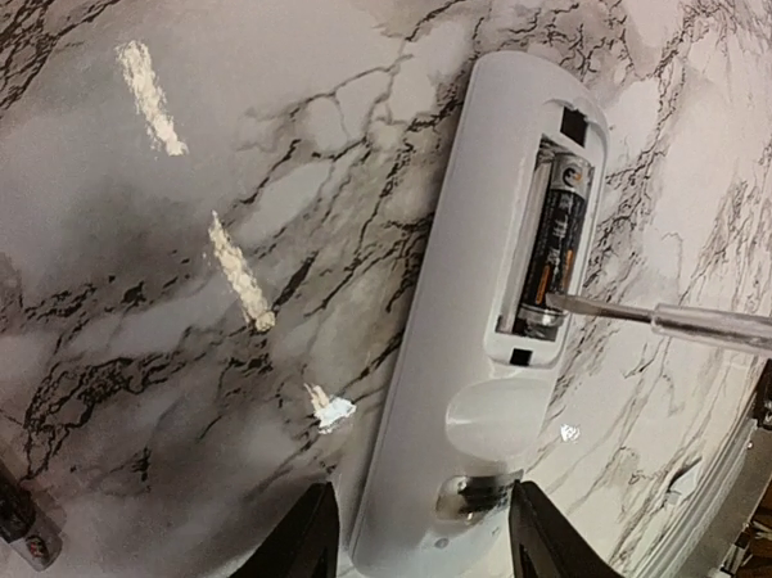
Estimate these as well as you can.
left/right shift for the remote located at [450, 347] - 0.2 inches to the right.
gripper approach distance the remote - 0.5 inches.
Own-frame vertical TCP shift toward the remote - Up.
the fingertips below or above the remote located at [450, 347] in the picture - Below.
